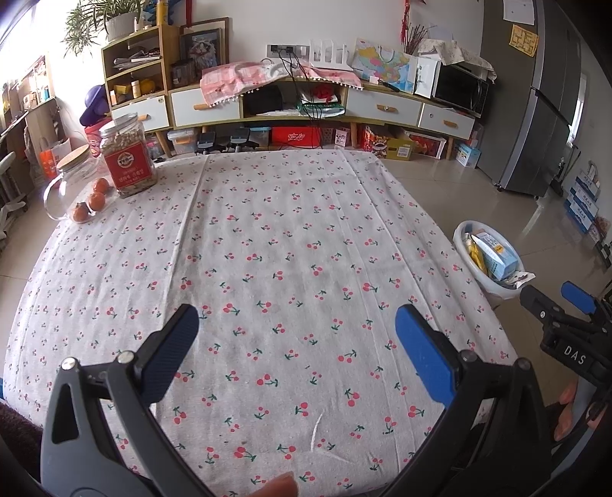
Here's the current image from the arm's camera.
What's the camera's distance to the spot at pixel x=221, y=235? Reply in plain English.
From the viewpoint of this photo, the spot at pixel x=221, y=235 is 318 millimetres away.
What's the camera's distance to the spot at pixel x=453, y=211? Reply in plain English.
From the viewpoint of this photo, the spot at pixel x=453, y=211 is 935 millimetres away.
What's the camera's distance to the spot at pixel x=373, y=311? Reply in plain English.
From the viewpoint of this photo, the spot at pixel x=373, y=311 is 241 millimetres away.
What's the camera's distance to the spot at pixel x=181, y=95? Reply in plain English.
From the viewpoint of this photo, the spot at pixel x=181, y=95 is 928 millimetres away.
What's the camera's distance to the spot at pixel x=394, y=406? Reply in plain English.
From the viewpoint of this photo, the spot at pixel x=394, y=406 is 164 millimetres away.
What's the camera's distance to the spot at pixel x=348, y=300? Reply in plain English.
From the viewpoint of this photo, the spot at pixel x=348, y=300 is 252 millimetres away.
